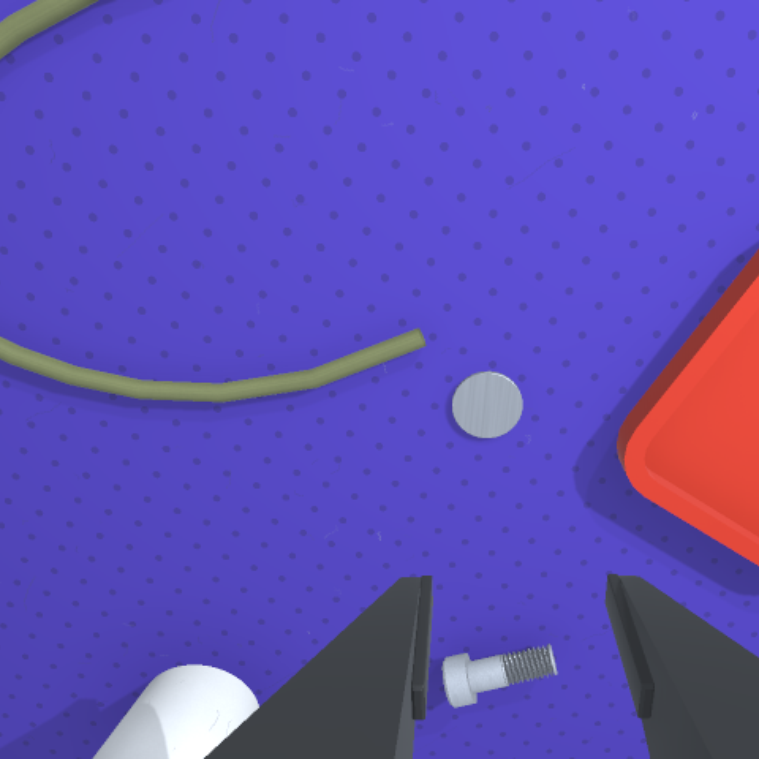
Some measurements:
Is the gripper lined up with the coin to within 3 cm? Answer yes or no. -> yes
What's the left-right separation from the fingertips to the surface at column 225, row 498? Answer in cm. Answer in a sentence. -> Measured left/right from the fingertips, the surface at column 225, row 498 sits 9.8 cm left.
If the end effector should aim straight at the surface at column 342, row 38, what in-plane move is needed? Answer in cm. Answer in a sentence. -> Getting the TCP in line with the surface at column 342, row 38 takes 4.6 cm left and 10.4 cm up.
